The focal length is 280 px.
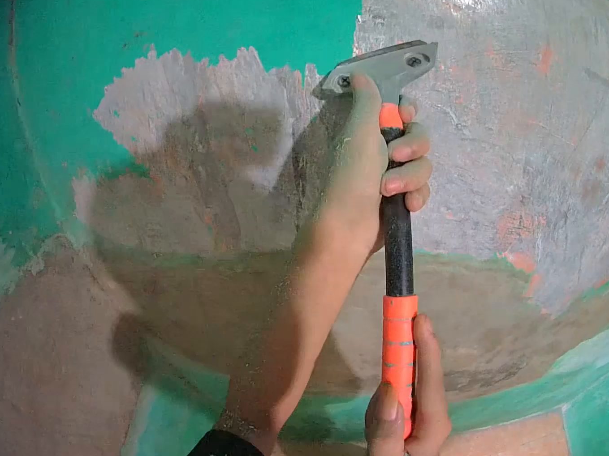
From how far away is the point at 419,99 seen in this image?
22.6cm

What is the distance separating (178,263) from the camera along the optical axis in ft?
1.368

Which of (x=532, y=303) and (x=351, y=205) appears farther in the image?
(x=532, y=303)

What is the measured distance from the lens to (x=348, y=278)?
21.0 cm

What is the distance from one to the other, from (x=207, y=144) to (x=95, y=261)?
0.389 meters

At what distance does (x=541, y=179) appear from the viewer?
0.794ft

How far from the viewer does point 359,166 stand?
16.7 cm

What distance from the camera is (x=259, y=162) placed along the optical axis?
0.964 feet

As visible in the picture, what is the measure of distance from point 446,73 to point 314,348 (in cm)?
28.2

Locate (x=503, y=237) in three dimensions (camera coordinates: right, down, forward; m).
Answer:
(0.270, 0.009, 0.305)

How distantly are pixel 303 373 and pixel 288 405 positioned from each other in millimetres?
50

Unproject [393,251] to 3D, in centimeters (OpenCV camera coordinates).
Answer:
(5.8, 1.5, 17.3)

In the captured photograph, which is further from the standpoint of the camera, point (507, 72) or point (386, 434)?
point (507, 72)

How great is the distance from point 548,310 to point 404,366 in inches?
19.81

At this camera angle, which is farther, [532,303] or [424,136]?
[532,303]

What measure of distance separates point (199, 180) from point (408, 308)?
0.271 m

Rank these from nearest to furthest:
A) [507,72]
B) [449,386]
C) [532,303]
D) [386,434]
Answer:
[386,434] < [507,72] < [532,303] < [449,386]

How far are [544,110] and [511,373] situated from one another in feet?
2.592

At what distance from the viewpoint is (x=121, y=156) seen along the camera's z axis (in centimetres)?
29.7

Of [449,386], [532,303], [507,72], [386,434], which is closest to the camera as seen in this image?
[386,434]

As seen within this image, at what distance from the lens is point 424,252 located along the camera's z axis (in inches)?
13.47

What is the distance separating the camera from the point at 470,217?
0.297 m

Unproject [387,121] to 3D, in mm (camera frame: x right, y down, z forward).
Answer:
(58, -78, 182)
